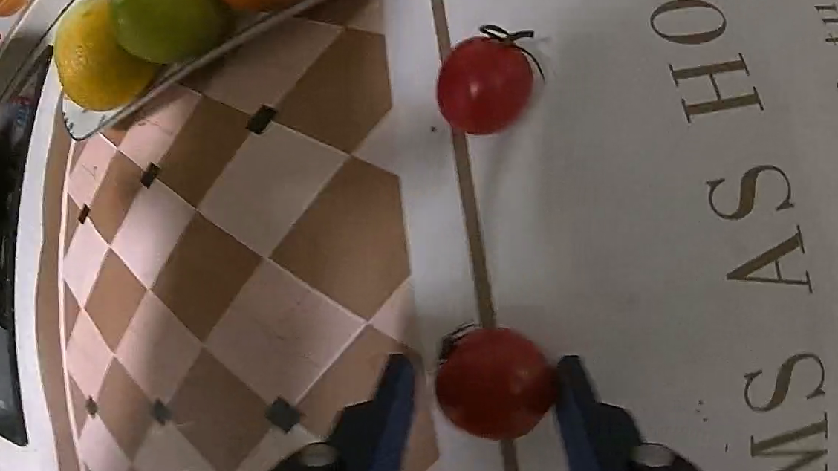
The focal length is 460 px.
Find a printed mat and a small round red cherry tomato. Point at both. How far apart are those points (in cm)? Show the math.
Printed mat: at (635, 207), depth ≈ 13.3 cm
Small round red cherry tomato: at (495, 393), depth ≈ 11.2 cm
Gap in the image plane ≈ 6.5 cm
Depth gap = 13.3 − 11.2 = 2.1 cm
Total distance = √(gap in the image plane² + depth gap²) = √(6.5² + 2.1²) = 6.8 cm
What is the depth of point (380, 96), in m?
0.16
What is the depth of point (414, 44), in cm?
16.0
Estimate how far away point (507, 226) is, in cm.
14.2
